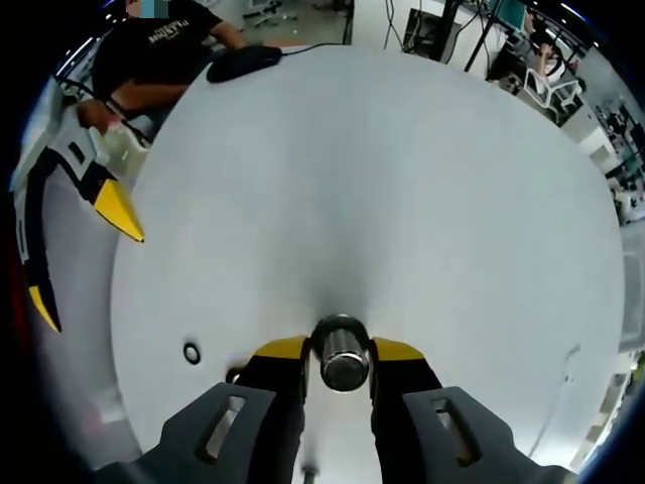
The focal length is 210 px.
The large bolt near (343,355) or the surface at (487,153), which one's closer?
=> the large bolt near (343,355)
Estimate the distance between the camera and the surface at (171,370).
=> ~4.9 inches
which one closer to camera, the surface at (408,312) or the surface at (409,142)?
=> the surface at (408,312)
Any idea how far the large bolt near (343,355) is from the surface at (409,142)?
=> ~7.1 inches
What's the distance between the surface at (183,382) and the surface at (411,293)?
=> ~7.9 inches
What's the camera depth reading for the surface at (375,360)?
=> ~3.2 inches
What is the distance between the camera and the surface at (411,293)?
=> ~5.5 inches
